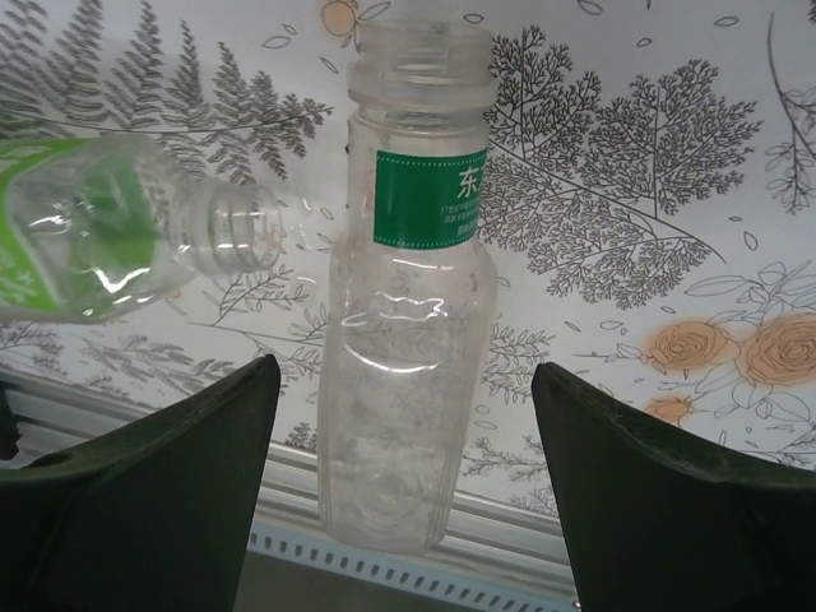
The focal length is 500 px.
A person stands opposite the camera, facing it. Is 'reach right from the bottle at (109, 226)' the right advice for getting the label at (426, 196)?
no
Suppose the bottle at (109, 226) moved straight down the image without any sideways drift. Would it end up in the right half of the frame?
no
